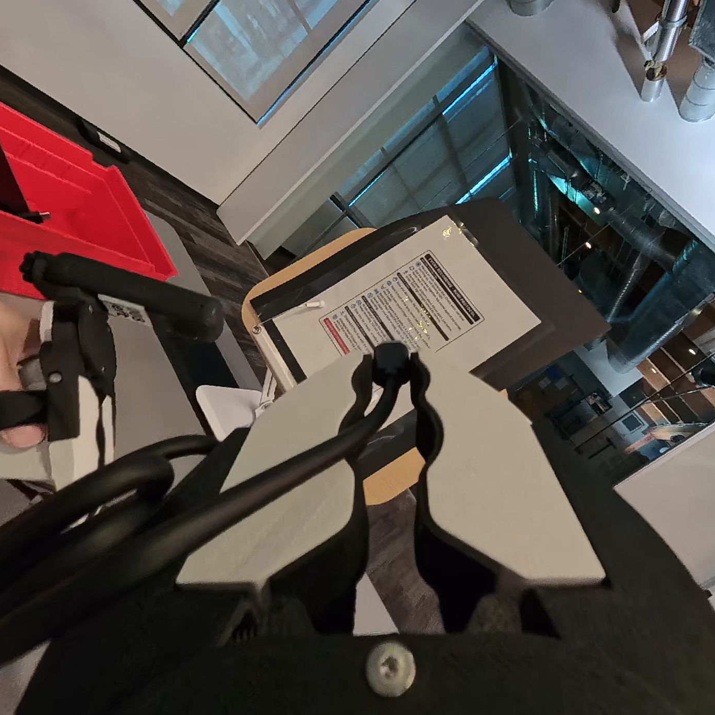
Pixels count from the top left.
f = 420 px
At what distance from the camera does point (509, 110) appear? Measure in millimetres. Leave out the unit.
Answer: 4635
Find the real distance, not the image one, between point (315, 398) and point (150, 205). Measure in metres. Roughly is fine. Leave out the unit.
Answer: 3.09
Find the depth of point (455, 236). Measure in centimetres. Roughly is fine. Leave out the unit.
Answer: 57
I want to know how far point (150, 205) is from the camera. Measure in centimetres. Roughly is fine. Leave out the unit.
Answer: 278
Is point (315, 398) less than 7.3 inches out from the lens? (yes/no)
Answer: yes
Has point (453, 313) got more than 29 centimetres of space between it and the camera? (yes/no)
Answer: yes
